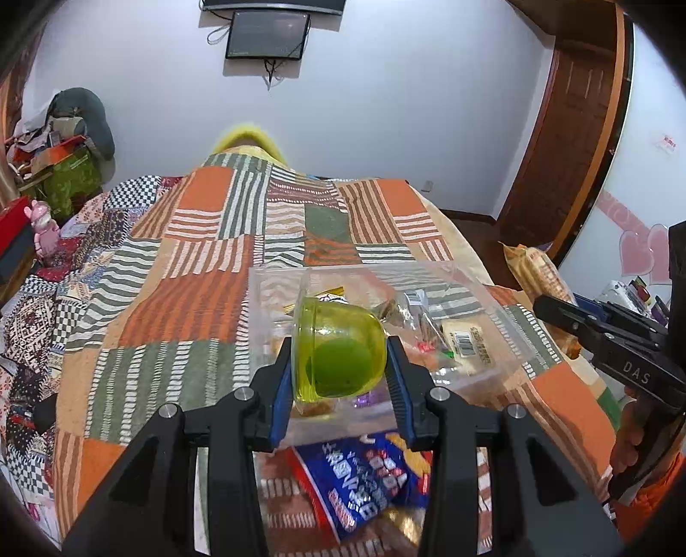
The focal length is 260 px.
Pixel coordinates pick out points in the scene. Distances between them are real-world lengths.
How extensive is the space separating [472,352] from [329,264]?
0.985ft

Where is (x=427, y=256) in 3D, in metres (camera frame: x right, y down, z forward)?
(0.187, -0.048, 0.568)

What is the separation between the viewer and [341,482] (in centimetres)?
13.1

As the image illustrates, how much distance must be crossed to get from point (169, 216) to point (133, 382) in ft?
1.352

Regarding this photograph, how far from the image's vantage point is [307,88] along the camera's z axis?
45.86 inches

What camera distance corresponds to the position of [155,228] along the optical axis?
0.452 metres

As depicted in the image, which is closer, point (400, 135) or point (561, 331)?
point (561, 331)

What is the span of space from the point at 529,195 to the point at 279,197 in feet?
6.911

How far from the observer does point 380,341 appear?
0.347ft

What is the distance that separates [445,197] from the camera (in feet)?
6.384

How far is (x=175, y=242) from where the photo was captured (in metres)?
0.449

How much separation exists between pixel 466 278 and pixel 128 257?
57.1cm

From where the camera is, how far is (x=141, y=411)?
17.5 cm

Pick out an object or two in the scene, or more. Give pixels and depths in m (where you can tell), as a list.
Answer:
- round green jelly cup (338, 349): 0.100 m
- brown wooden door (565, 128)
- blue crinkly snack bag (365, 484): 0.127 m
- see-through plastic box (509, 338)

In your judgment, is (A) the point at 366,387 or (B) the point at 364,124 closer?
(A) the point at 366,387

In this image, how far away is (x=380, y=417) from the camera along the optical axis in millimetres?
156

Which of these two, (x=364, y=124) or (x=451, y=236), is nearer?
(x=451, y=236)

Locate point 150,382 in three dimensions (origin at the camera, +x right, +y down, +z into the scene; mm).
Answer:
(-197, 107, 199)
